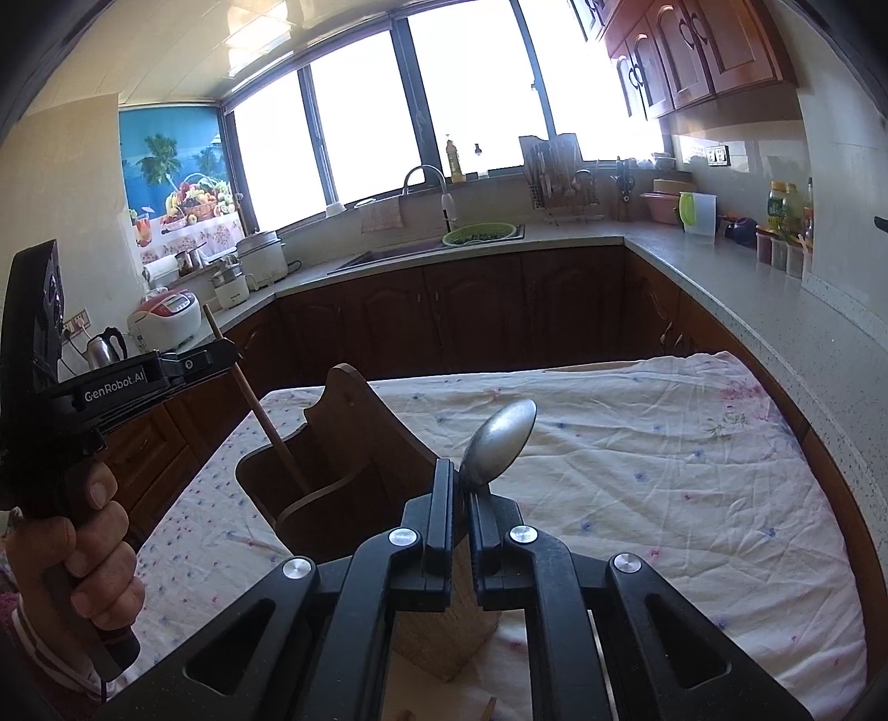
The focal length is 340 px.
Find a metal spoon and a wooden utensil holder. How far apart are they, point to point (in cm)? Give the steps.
Metal spoon: at (504, 434), depth ≈ 10.6 cm
Wooden utensil holder: at (362, 464), depth ≈ 16.7 cm
Gap across the image ≈ 6.7 cm
Depth gap = 16.7 - 10.6 = 6.1 cm
Total distance = √(gap across the image² + depth gap²) = √(6.7² + 6.1²) = 9.1 cm
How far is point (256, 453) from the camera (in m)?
0.187
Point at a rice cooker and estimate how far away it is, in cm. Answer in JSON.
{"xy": [165, 321], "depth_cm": 87.2}
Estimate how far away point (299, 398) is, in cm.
52.1
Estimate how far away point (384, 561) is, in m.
0.069
